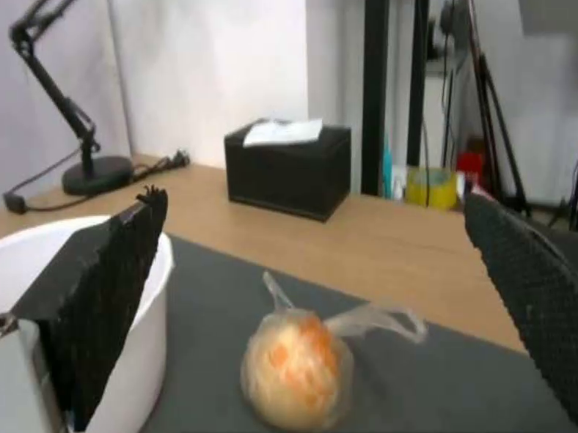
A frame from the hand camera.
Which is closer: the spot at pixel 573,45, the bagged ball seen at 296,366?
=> The nearer one is the bagged ball seen at 296,366.
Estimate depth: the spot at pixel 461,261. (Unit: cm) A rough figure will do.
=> The spot at pixel 461,261 sits about 49 cm away.
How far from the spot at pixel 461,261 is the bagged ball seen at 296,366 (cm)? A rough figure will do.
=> 30 cm or so.
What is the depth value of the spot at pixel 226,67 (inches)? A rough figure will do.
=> Somewhere near 30 in.
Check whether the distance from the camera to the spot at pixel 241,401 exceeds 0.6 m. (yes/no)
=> no
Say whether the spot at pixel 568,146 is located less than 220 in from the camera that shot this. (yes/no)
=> yes
